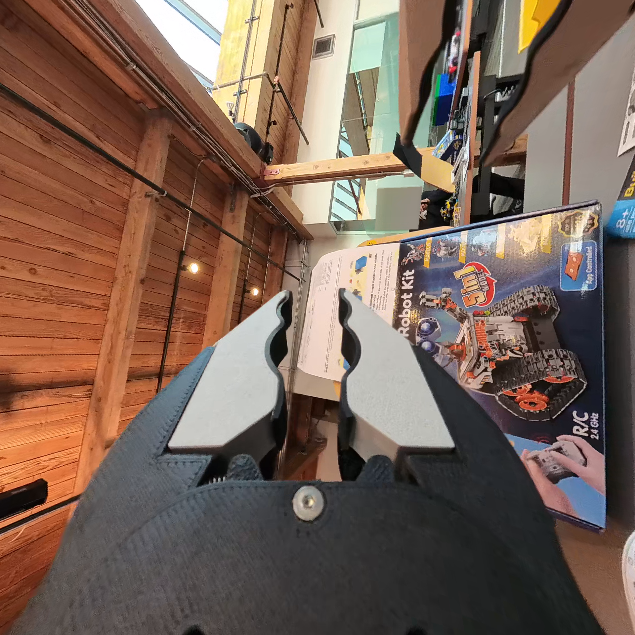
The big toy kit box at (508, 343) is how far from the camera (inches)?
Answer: Approximately 12.0 in
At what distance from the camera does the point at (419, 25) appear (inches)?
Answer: Approximately 4.4 in
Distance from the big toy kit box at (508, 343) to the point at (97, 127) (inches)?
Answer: Approximately 125.3 in
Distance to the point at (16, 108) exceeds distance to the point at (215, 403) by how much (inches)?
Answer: Approximately 65.8 in
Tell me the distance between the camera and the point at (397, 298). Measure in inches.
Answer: Approximately 16.1 in
